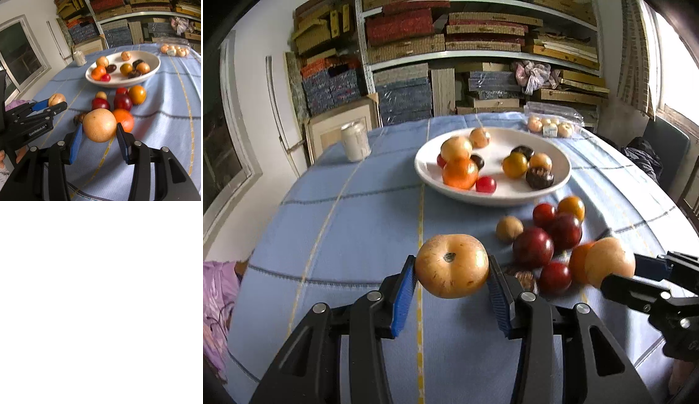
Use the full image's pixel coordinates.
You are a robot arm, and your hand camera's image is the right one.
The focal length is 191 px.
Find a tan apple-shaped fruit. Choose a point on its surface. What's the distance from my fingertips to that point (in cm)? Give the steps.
Where the fingertips would meet: pixel (451, 261), depth ≈ 13.1 cm
Tan apple-shaped fruit: pixel (452, 265), depth ≈ 10.3 cm
Forward = object depth - fingertip depth = 10.3 - 13.1 = -2.8 cm
Right of the fingertips ≈ 0.0 cm
Down from the fingertips ≈ -0.5 cm
Total distance = sqrt(forward^2 + right^2 + down^2) = sqrt((-2.8)^2 + 0.0^2 + (-0.5)^2) = 2.8 cm
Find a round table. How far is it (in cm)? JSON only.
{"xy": [343, 217], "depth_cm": 25.4}
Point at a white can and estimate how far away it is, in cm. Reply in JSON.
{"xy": [355, 141], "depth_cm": 37.4}
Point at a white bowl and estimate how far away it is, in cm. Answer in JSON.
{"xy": [560, 183], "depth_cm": 21.1}
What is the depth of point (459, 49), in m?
0.929
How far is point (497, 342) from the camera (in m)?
0.125
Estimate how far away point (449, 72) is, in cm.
107.6
